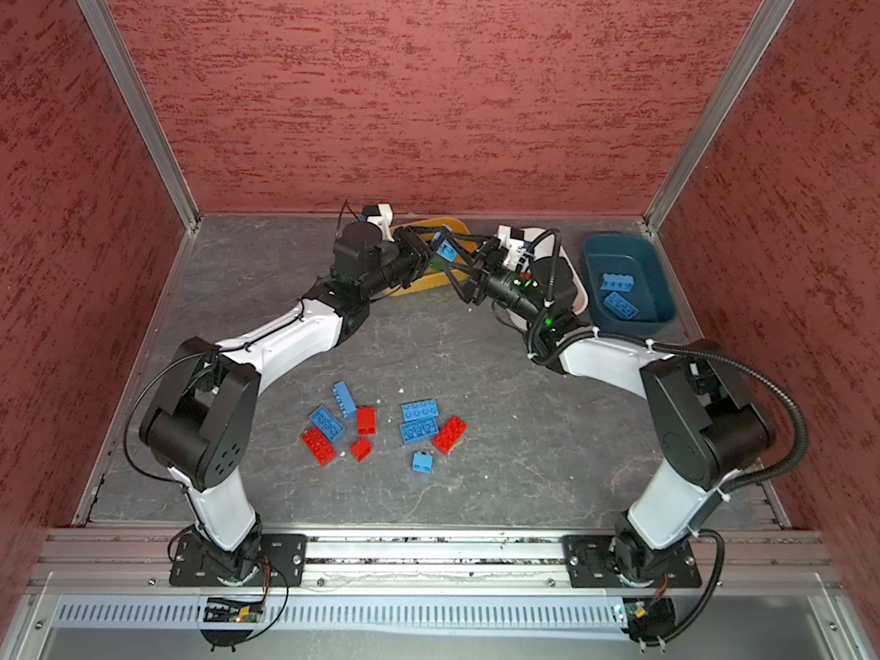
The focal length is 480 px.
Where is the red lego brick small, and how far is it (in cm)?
(363, 448), 86.1 cm
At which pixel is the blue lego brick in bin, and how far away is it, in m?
(614, 281), 1.085 m
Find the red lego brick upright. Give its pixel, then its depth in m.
(367, 415), 0.907 m
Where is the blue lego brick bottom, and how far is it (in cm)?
(323, 419), 89.4 cm
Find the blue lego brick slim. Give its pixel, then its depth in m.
(344, 397), 0.909 m
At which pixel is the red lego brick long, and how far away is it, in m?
(322, 448), 0.855 m
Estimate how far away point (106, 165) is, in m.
0.925
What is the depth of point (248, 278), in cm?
111.8
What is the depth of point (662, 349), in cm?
55.4
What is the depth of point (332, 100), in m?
1.013
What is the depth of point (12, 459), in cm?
70.9
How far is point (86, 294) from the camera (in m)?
0.870
